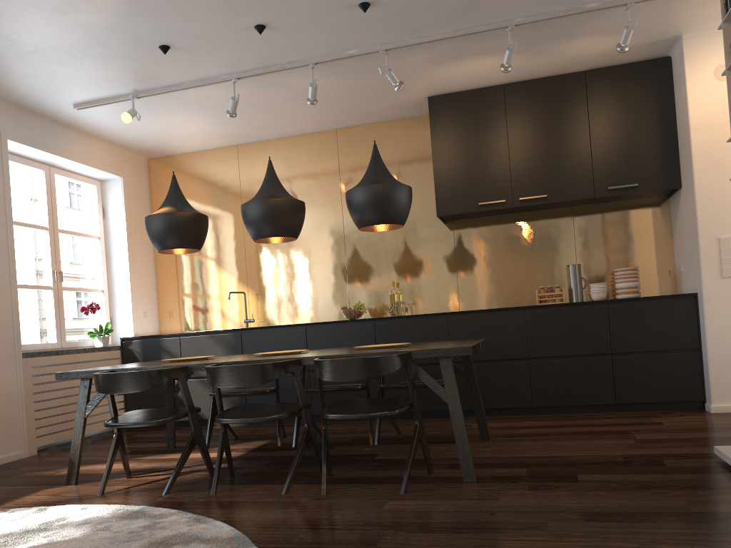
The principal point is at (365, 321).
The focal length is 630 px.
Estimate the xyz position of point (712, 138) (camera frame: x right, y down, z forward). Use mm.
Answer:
(2530, -1331, 4598)

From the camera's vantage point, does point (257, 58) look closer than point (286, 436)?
Yes

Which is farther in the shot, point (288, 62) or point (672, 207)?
point (672, 207)

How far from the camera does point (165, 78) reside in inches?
187

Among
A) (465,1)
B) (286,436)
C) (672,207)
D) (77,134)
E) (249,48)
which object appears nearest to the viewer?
(465,1)

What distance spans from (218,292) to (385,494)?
13.3ft

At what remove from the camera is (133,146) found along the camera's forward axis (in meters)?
6.31

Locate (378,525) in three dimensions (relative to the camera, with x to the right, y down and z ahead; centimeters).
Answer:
(5, 83, 258)

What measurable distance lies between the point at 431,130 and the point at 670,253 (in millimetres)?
2328

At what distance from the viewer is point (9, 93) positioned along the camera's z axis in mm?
4811

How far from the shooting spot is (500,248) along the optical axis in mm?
5827

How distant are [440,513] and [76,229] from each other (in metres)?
51.8

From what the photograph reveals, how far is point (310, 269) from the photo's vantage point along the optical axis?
248 inches

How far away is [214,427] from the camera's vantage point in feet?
18.9

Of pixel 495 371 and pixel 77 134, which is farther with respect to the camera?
pixel 77 134

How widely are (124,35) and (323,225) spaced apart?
265 cm

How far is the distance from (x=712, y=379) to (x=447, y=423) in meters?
1.96

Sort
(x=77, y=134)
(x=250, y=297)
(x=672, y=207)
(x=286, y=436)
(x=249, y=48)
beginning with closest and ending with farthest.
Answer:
(x=249, y=48), (x=286, y=436), (x=672, y=207), (x=77, y=134), (x=250, y=297)

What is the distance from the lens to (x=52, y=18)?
3764mm

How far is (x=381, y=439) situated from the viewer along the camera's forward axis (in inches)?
179

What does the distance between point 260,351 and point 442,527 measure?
11.4ft

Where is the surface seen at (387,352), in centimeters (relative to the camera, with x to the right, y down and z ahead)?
(12, 16, 327)

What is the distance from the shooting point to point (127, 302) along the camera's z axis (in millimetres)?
6317
